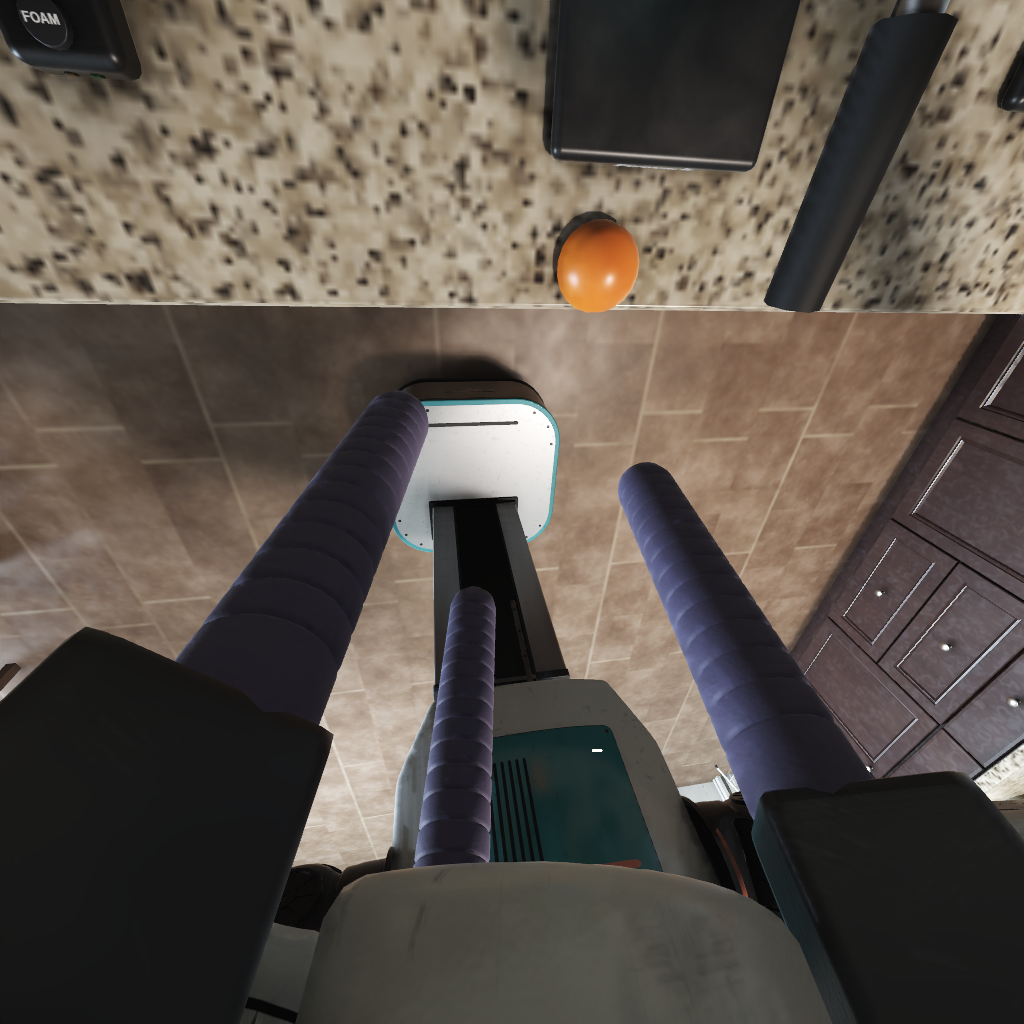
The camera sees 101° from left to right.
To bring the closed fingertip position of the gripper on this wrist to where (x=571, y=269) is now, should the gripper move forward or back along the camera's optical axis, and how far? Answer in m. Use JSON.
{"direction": "forward", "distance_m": 0.211}

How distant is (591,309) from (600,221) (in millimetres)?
65

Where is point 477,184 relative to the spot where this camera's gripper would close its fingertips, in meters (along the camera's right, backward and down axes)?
(-0.025, -0.187, -0.252)

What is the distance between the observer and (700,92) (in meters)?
0.31

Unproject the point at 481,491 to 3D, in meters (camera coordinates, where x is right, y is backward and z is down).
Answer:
(-0.090, -1.245, -0.061)

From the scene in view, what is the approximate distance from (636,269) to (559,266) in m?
0.07

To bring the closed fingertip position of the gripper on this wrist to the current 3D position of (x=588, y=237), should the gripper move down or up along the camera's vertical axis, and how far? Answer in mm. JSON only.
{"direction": "up", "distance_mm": 219}

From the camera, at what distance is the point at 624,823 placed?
1.350ft

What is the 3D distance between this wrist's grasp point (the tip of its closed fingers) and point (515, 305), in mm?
301

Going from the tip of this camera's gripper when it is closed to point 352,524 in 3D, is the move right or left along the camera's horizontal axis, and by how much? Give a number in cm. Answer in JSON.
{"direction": "left", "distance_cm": 2.3}

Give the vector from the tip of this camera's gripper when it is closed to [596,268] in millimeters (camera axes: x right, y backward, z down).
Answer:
(71, -203, -196)

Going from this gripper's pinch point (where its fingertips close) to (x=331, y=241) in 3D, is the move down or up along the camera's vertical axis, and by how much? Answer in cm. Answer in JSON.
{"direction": "up", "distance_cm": 21.1}

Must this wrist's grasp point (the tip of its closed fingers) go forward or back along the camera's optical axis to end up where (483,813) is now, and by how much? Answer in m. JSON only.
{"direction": "back", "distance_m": 0.043}

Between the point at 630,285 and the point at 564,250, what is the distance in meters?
0.06

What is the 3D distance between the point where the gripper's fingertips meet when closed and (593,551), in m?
1.70

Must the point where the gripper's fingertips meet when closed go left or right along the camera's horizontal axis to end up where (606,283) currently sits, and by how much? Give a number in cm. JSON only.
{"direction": "right", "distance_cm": 8.0}

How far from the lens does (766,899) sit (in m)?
0.40

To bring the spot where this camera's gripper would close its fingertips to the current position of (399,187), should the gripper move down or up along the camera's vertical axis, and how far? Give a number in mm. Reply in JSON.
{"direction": "up", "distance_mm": 244}

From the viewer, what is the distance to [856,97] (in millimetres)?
163

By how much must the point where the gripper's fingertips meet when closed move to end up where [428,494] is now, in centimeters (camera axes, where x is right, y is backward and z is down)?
(-24.0, -108.1, -4.8)
